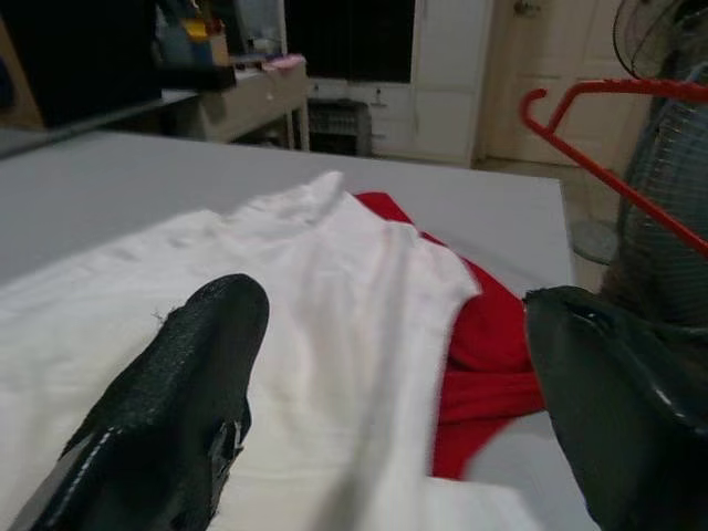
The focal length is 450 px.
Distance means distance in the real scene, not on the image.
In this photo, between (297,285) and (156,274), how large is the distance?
4.56 inches

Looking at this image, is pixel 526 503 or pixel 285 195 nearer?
pixel 526 503

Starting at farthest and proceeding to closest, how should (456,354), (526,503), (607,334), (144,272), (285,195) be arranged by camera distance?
(285,195) > (144,272) > (456,354) > (526,503) > (607,334)

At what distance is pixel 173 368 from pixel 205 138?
1059 mm

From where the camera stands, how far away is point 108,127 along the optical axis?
31.69 inches

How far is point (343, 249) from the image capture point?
15.17 inches

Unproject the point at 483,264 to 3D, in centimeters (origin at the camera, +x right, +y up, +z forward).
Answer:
(10.2, 0.2, 37.1)

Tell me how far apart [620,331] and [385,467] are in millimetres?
164

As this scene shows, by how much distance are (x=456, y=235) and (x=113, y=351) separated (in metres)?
0.29

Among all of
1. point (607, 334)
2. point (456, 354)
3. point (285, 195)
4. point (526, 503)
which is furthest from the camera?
point (285, 195)

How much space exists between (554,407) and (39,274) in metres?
0.40

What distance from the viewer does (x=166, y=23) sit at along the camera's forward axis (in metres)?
1.00

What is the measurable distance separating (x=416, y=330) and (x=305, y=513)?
0.447 ft

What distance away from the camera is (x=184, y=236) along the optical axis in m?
0.41

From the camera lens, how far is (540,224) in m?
0.43

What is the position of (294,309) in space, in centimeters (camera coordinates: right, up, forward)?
(-4.6, -2.9, 31.4)

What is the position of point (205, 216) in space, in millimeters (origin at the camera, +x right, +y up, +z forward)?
(-154, 51, 443)

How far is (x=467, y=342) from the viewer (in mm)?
276

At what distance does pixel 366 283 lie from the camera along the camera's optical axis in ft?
1.12

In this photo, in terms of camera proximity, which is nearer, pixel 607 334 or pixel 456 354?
pixel 607 334

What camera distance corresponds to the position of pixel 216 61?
1.08m

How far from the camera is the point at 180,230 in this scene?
41.8cm

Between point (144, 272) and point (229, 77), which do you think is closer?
point (144, 272)
